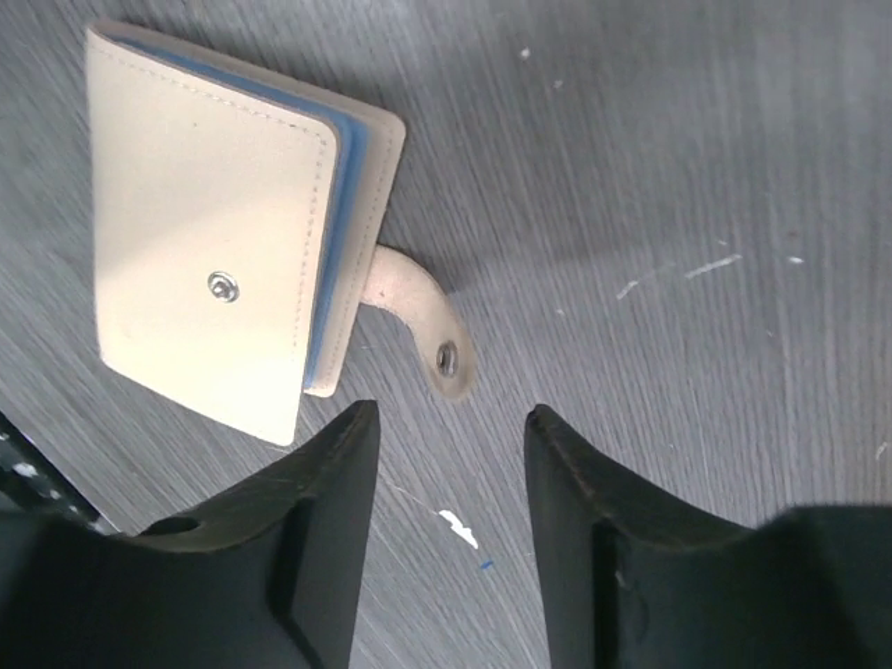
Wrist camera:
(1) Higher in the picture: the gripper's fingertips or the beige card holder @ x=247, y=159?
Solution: the beige card holder @ x=247, y=159
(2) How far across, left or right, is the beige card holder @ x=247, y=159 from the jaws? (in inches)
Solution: left by 1.8 inches
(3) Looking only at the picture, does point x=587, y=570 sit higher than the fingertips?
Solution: no
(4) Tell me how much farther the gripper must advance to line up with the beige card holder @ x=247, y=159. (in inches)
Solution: 1.7 inches
